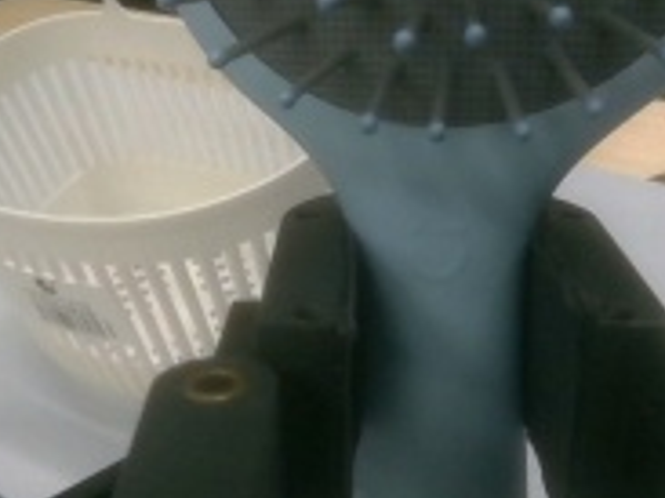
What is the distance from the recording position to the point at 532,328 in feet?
0.288

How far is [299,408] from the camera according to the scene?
76mm

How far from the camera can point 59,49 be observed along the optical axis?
0.324 metres

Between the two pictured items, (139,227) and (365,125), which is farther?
(139,227)

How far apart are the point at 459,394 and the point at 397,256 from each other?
0.017 metres

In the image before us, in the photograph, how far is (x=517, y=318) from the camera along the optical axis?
9.0cm

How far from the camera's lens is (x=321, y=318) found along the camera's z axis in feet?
0.246

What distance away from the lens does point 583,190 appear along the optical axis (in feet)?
1.178

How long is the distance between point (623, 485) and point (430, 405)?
0.022 metres

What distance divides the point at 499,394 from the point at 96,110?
290 mm

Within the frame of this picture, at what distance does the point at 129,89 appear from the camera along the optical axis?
1.098ft

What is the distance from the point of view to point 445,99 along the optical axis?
80 mm

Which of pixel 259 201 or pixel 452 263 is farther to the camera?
pixel 259 201

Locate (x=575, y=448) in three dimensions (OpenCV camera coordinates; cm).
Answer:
(2.3, 1.9, 7.6)

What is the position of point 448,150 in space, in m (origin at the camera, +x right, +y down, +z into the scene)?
(0.012, -0.010, 0.083)

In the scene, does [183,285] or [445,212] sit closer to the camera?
[445,212]

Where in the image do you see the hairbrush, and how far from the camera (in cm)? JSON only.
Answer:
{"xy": [445, 314], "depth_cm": 8.7}

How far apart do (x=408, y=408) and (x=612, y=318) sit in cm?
2.7
